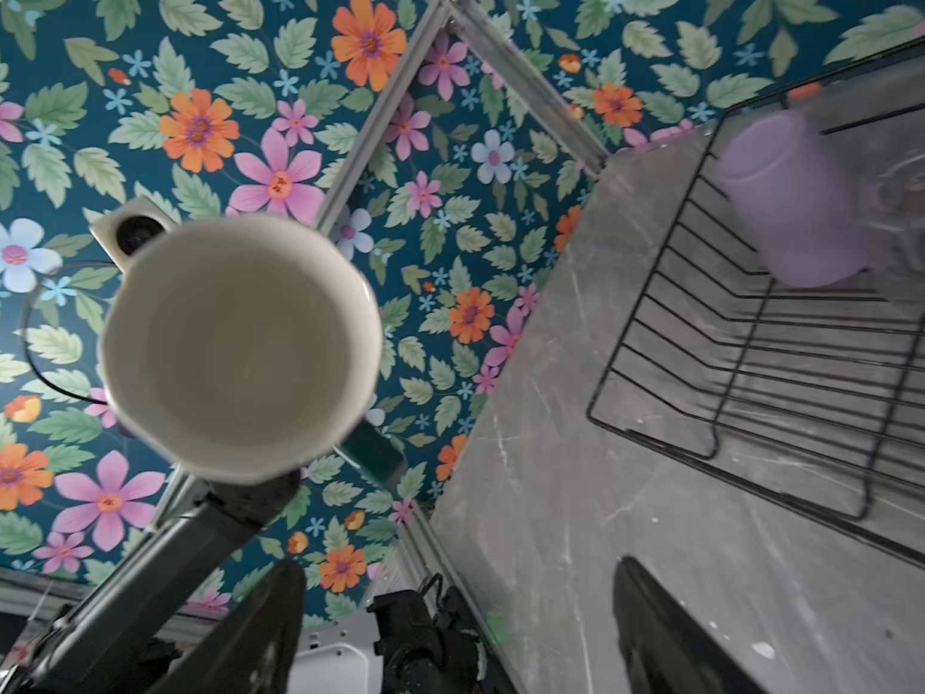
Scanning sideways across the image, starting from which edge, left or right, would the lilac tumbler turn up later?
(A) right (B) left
(B) left
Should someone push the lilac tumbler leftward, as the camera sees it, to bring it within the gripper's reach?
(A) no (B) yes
(B) yes
